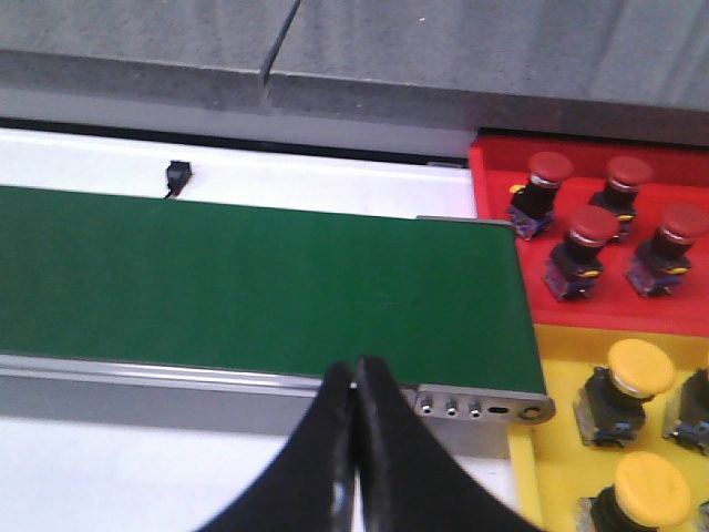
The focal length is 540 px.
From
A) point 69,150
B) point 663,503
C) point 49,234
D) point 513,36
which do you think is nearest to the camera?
point 663,503

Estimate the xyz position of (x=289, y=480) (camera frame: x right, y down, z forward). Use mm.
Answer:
(-8, 29, 71)

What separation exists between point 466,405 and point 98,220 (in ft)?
0.956

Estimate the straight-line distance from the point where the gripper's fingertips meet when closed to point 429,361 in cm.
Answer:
22.2

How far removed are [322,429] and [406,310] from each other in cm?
27.9

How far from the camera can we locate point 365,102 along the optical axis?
0.544m

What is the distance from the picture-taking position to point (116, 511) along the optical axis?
32.9 centimetres

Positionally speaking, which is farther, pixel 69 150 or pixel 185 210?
pixel 69 150

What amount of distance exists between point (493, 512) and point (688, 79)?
63.8 cm

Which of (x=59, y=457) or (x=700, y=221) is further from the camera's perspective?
(x=700, y=221)

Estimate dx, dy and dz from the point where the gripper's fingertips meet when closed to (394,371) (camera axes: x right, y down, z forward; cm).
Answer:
(2.3, 3.9, 20.9)

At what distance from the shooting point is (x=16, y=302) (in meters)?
0.348

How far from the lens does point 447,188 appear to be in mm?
571

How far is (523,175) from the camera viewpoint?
58.6 cm

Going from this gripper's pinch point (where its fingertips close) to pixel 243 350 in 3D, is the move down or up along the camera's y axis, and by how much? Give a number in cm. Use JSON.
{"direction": "down", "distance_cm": 2.7}

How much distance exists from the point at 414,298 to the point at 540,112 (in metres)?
0.276

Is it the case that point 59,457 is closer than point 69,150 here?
Yes

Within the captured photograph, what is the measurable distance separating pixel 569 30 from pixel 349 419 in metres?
0.679

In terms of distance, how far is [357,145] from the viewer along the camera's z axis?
59.9cm

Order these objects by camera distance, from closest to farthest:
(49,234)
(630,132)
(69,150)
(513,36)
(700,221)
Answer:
(49,234)
(700,221)
(630,132)
(69,150)
(513,36)

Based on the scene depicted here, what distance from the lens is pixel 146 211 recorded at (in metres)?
0.415

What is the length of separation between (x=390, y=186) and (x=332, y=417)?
494 mm

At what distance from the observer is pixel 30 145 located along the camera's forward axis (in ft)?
1.938

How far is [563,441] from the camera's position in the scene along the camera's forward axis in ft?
1.217

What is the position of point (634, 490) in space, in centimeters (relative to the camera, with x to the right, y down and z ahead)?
(13.5, 11.3, 26.3)

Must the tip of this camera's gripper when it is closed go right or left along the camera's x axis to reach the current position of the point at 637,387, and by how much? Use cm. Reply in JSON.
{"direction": "right", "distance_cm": 16.4}

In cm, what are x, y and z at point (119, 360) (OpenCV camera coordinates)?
(-13.6, 6.3, 32.3)
